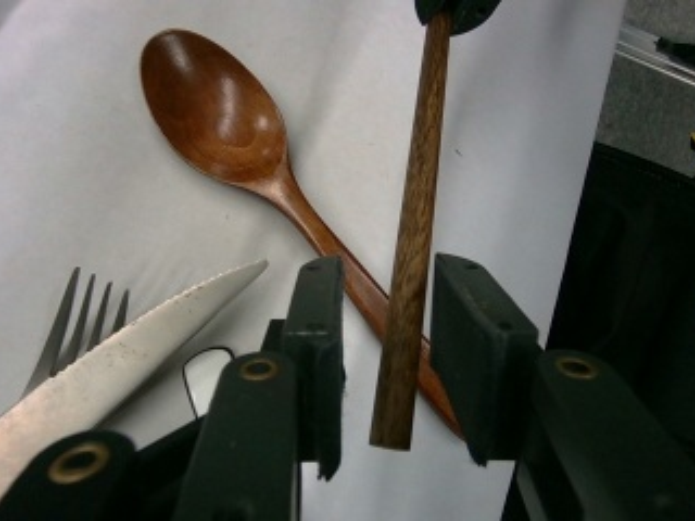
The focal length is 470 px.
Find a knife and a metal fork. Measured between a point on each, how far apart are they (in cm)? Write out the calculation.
Knife: at (72, 400), depth ≈ 13.7 cm
Metal fork: at (53, 363), depth ≈ 15.1 cm
Offset in the image plane ≈ 1.6 cm
Depth offset = 15.1 − 13.7 = 1.4 cm
Total distance = √(offset in the image plane² + depth offset²) = √(1.6² + 1.4²) = 2.1 cm
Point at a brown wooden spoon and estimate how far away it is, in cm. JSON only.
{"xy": [216, 113], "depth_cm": 16.8}
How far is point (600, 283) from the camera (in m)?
0.237
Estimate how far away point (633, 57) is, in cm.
107.9
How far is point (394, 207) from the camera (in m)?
0.187
